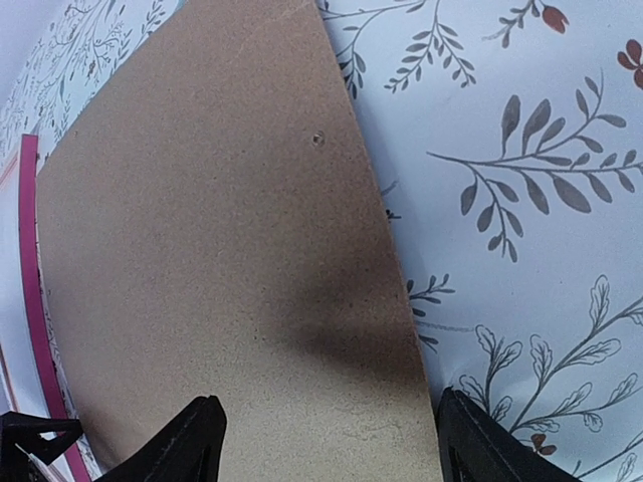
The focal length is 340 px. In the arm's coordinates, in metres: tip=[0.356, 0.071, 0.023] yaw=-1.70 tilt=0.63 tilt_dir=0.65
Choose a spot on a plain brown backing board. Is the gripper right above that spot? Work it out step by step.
Plain brown backing board: at (219, 261)
Going straight down, the gripper lands at: (351, 391)
Error right in the image ≈ -0.056 m
Error up in the image ≈ 0.044 m
Image right, in the arm's axes = (cos(yaw), sin(yaw)) = (cos(-1.70), sin(-1.70)) = (-0.129, -0.992)
Image up, in the arm's axes = (-sin(yaw), cos(yaw)) = (0.992, -0.129)
Move = error right × image right + error up × image up = -0.056 × (-0.129, -0.992) + 0.044 × (0.992, -0.129) = (0.051, 0.050) m
New position = tip + move = (0.356, 0.071) + (0.051, 0.050) = (0.407, 0.121) m
Distance to move = √(0.051² + 0.050²) = 0.071 m
Lined up (within 0.02 m)? 0.071 ≥ 0.02, so no
